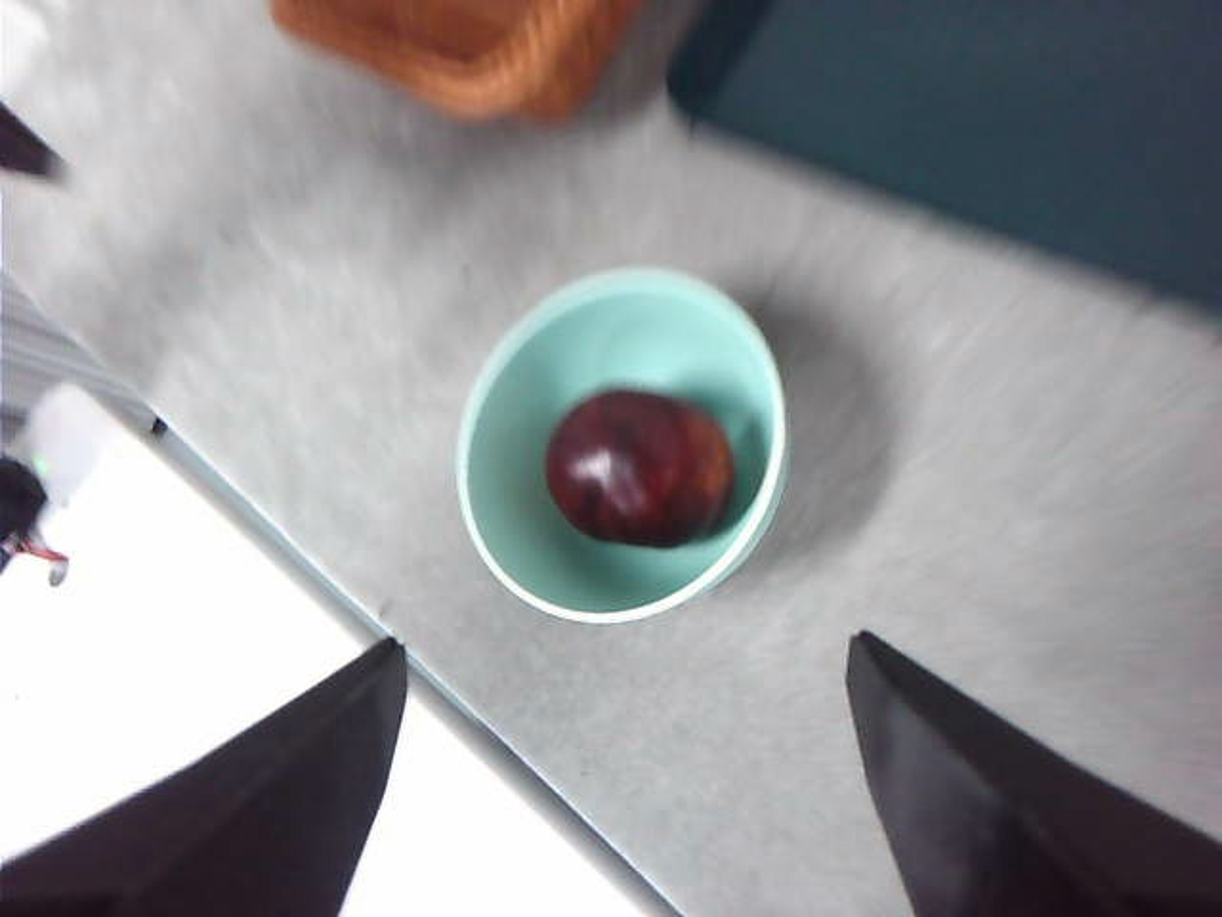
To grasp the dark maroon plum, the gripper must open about 6.4 cm.
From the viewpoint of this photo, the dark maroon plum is 27.4 cm away.
